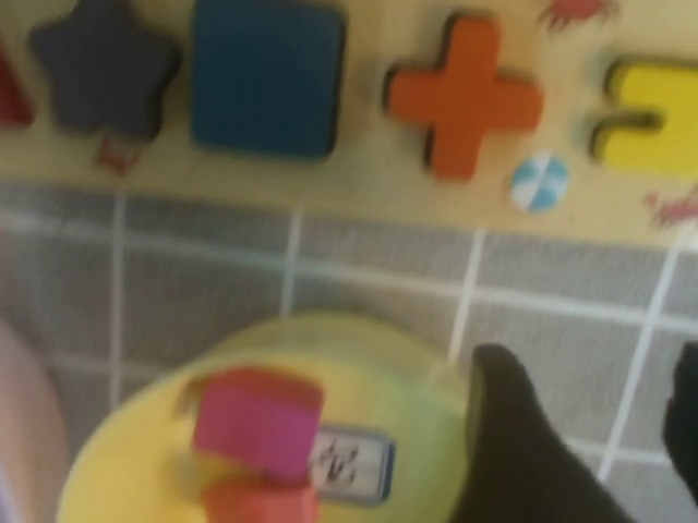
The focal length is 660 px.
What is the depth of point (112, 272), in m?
0.188
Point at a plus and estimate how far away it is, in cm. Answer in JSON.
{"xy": [464, 96], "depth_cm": 15.2}
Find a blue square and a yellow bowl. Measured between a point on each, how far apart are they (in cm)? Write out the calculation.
Blue square: at (266, 77), depth ~ 15.5 cm
Yellow bowl: at (131, 457), depth ~ 17.1 cm
Difference across the image ~ 10.0 cm
Depth difference = 17.1 - 15.5 = 1.6 cm
Distance = sqrt(difference across the image**2 + depth difference**2) = sqrt(10.0**2 + 1.6**2) = 10.1 cm
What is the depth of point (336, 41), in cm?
15.1
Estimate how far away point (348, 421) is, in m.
0.194
